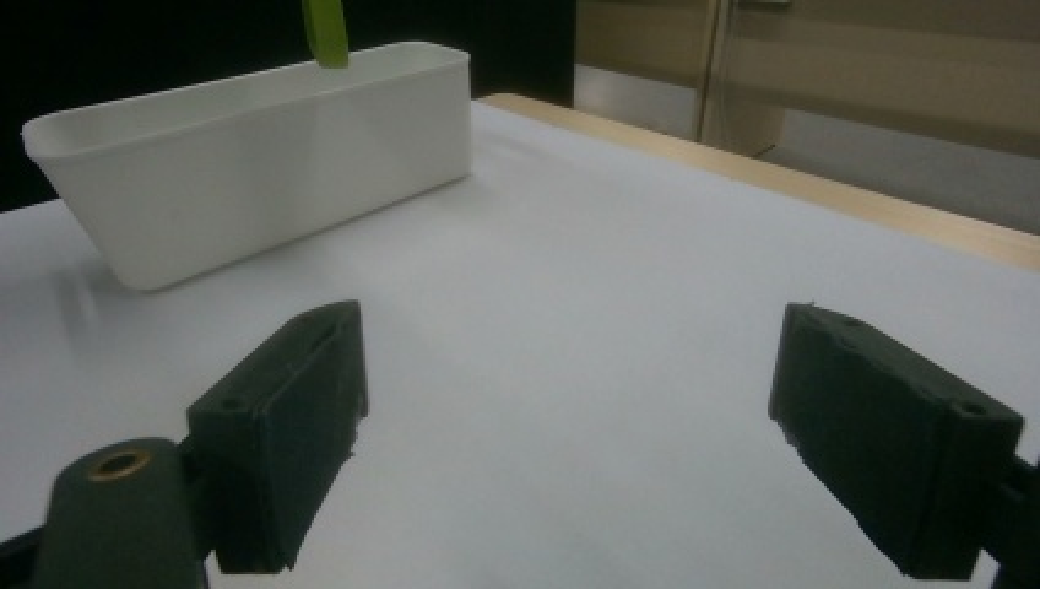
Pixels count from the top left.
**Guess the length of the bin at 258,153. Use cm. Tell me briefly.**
I'd put the bin at 258,153 at 26.2 cm.

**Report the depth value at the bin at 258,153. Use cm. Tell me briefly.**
The depth is 33.4 cm.

